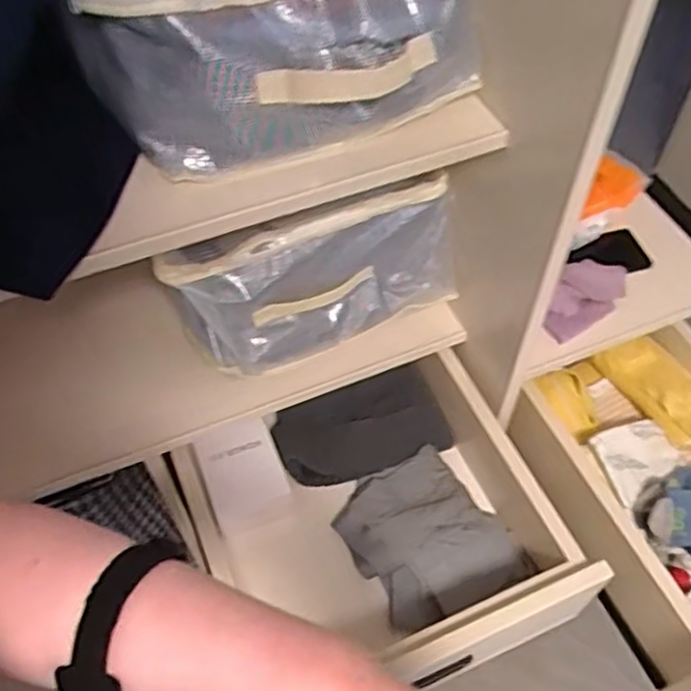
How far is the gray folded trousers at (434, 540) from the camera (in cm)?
91.1
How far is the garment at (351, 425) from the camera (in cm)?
96.1
